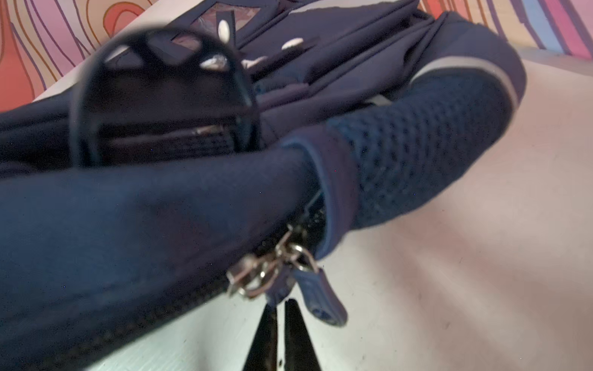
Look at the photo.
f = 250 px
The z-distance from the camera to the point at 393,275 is 16 cm.
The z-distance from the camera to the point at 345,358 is 15 cm.
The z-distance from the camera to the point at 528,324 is 14 cm.
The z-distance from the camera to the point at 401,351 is 15 cm.
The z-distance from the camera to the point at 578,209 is 15 cm.
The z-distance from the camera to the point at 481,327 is 14 cm.
